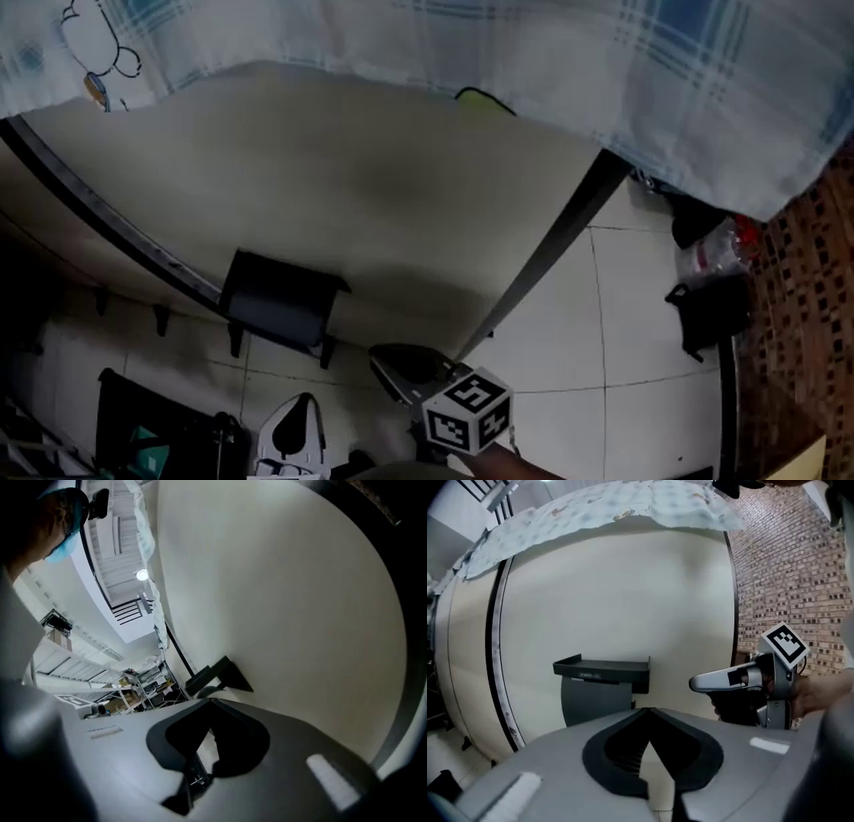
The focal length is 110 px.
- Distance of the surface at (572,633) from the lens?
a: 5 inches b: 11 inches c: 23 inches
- b
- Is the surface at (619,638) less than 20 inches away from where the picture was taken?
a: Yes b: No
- a
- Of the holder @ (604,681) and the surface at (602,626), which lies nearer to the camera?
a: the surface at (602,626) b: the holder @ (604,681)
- b
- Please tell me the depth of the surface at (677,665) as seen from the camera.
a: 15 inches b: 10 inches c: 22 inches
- b
